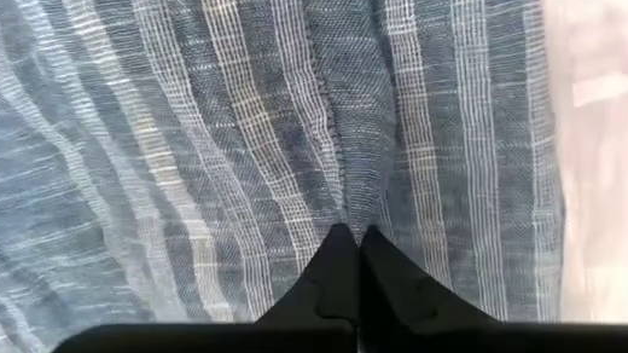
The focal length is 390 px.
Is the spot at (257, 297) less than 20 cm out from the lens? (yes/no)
Yes.

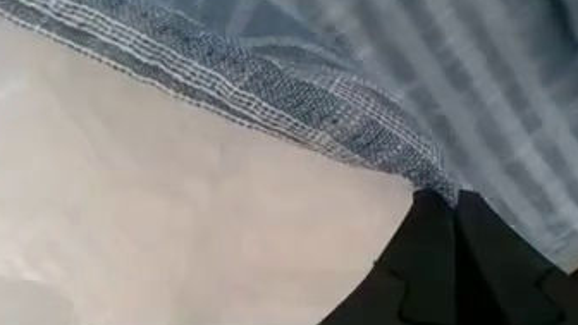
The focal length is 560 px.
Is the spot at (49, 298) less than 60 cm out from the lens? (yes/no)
Yes.

